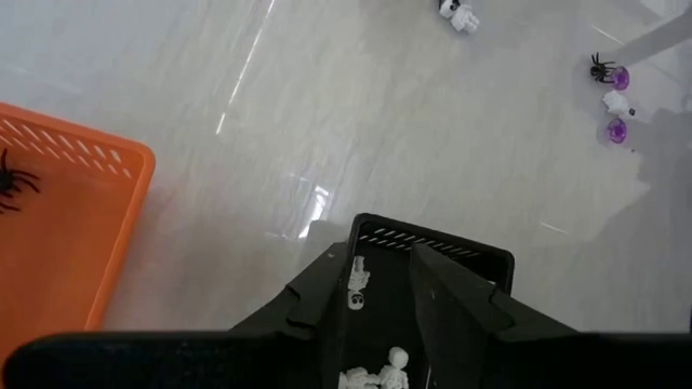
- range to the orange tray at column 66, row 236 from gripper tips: 18 cm
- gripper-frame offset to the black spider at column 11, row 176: left 19 cm, up 0 cm and forward 8 cm
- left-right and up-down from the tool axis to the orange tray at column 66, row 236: left 16 cm and down 3 cm
